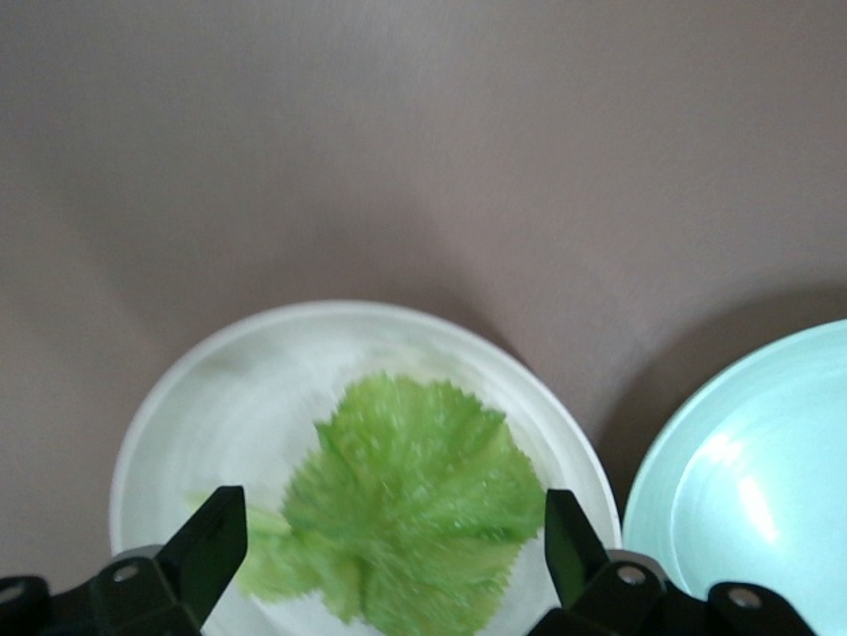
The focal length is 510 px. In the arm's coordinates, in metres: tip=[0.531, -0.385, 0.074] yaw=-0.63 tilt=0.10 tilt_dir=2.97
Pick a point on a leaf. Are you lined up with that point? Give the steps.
Leaf: pixel (410, 492)
Going straight down, the gripper lands at: (415, 454)
Offset right in the picture ≈ -0.002 m
Offset up in the picture ≈ -0.016 m
Picture right, in the arm's axes = (cos(yaw), sin(yaw)) = (cos(-0.63), sin(-0.63)) = (0.808, -0.589)
Picture up, in the arm's axes = (-sin(yaw), cos(yaw)) = (0.589, 0.808)
Move = offset right · picture right + offset up · picture up = -0.002 · (0.808, -0.589) + (-0.016) · (0.589, 0.808) = (-0.011, -0.012) m
New position = tip + move = (0.531, -0.385) + (-0.011, -0.012) = (0.520, -0.397) m
Length of the move = √((-0.011)² + (-0.012)²) = 0.016 m
Lined up (within 0.02 m)? 0.016 < 0.02, so yes
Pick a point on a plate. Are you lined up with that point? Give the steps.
Plate: pixel (252, 384)
Going straight down, the gripper lands at: (415, 454)
Offset right in the picture ≈ -0.073 m
Offset up in the picture ≈ 0.027 m
Picture right, in the arm's axes = (cos(yaw), sin(yaw)) = (cos(-0.63), sin(-0.63)) = (0.808, -0.589)
Picture up, in the arm's axes = (-sin(yaw), cos(yaw)) = (0.589, 0.808)
Move = offset right · picture right + offset up · picture up = -0.073 · (0.808, -0.589) + 0.027 · (0.589, 0.808) = (-0.043, 0.065) m
New position = tip + move = (0.531, -0.385) + (-0.043, 0.065) = (0.488, -0.320) m
Length of the move = √((-0.043)² + 0.065²) = 0.078 m
Lined up (within 0.02 m)? 0.078 ≥ 0.02, so no
